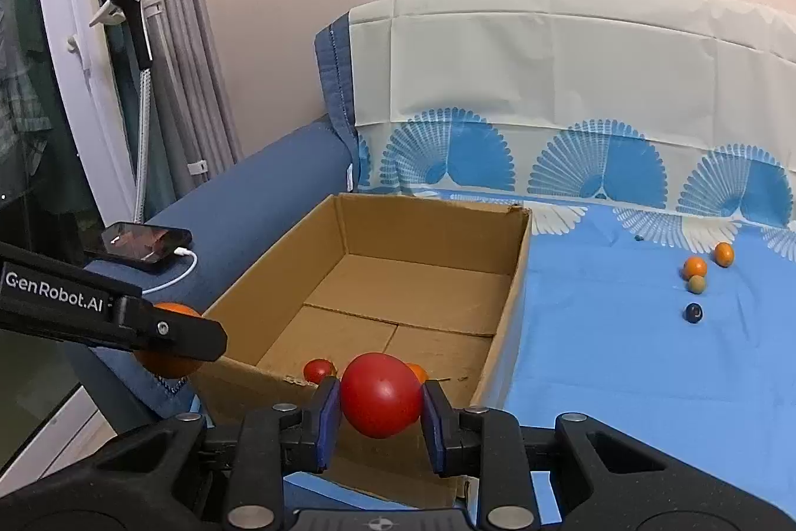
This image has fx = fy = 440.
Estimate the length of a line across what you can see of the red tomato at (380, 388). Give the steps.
Physical size ≈ 2.7 cm
Edge pixels: (380, 353), (380, 438)
Apparent size = 438 - 353 = 85 px
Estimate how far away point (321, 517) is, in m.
0.058
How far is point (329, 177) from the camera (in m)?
0.782
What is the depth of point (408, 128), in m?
0.798
